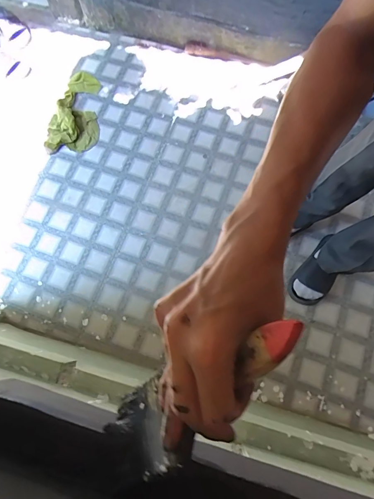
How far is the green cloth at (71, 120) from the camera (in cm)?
132.4
